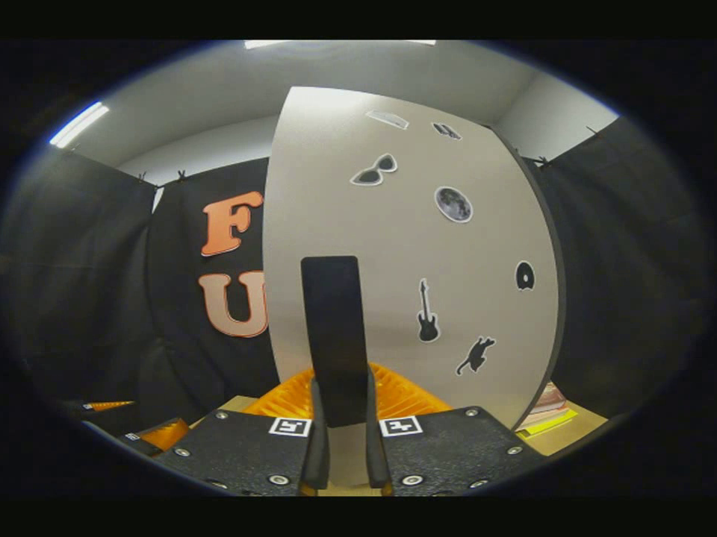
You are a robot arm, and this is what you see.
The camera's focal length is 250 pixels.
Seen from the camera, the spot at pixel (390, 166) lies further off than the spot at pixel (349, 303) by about 74 millimetres.
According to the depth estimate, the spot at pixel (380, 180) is 194 millimetres from the camera.
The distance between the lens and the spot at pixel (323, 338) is 121 millimetres.
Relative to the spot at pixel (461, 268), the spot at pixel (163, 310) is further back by 352 millimetres.
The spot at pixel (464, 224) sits 207 millimetres from the camera.
